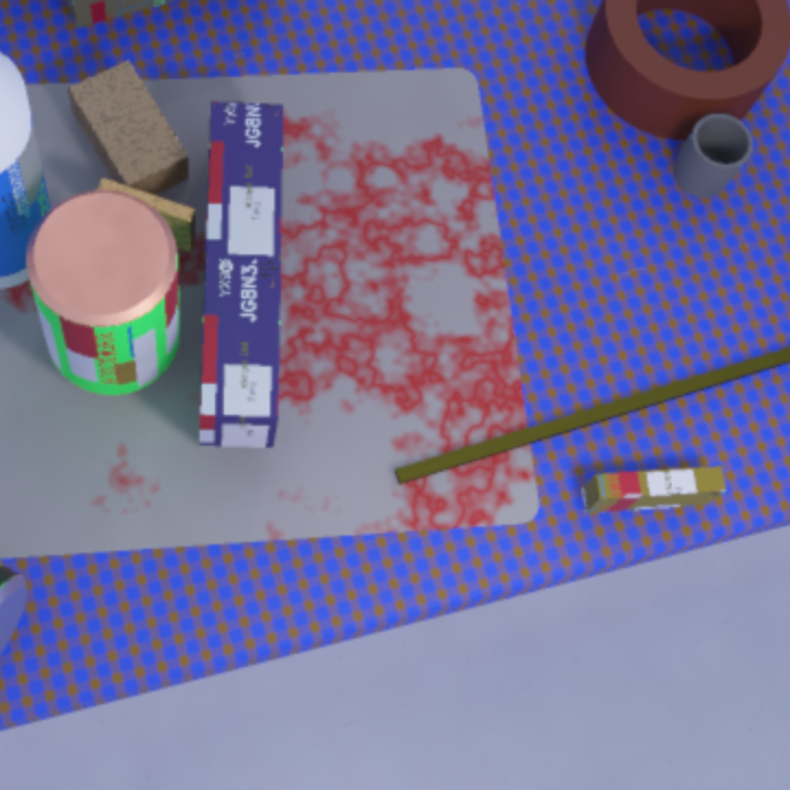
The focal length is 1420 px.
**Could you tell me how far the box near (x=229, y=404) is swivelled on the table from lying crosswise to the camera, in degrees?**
about 89°

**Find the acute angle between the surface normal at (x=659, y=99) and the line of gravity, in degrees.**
about 89°

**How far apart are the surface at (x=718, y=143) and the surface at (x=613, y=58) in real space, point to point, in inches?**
about 3 in

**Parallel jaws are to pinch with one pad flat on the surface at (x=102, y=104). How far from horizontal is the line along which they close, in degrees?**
about 90°

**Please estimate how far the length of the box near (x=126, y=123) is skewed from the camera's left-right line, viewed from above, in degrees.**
about 58°

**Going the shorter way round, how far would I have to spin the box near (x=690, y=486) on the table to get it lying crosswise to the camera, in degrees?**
about 6°

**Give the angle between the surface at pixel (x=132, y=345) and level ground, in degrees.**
about 90°

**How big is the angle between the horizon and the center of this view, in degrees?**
about 69°

